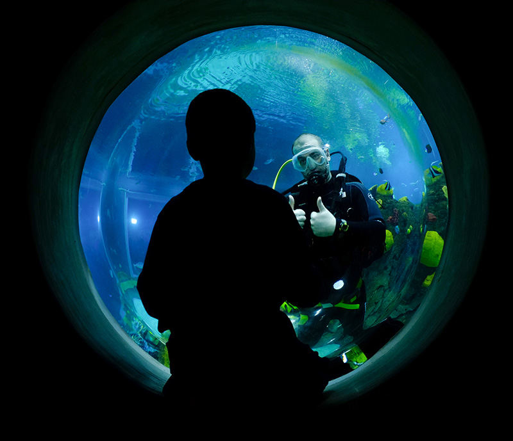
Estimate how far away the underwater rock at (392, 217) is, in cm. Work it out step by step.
Edges: (395, 207), (392, 225)
Actual size ≈ 25.9 cm
Size in the image = √((395 − 392)² + (225 − 207)²) = 18 px
Focal length ≈ 260 px
Depth = focal length × actual size ÷ size in the image = 260 × 25.9 ÷ 18 = 374.1 cm
